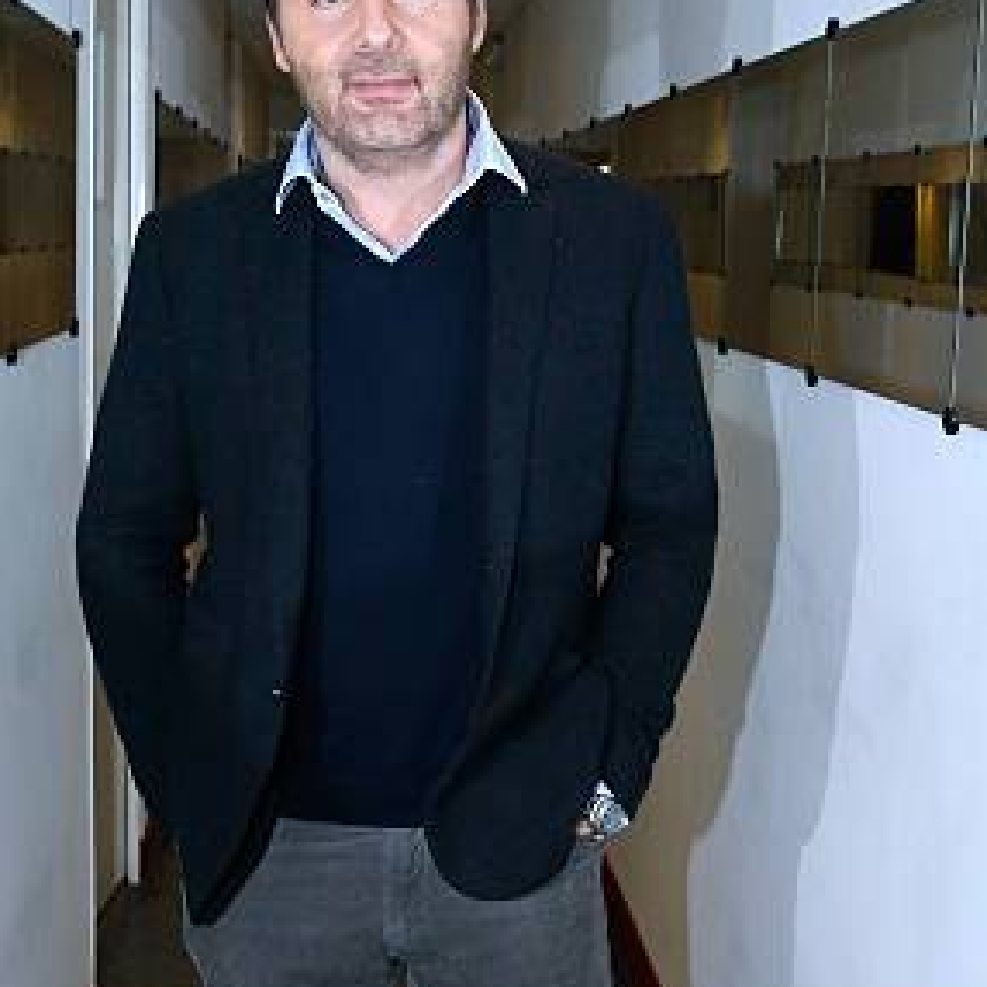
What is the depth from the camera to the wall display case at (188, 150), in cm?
569.7
